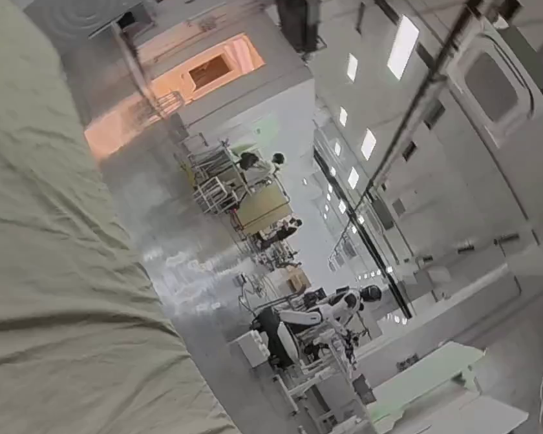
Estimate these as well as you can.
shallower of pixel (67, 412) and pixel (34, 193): Pixel (67, 412).
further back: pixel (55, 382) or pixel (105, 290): Pixel (105, 290).
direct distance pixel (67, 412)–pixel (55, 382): 45mm.
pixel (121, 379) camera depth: 584mm.
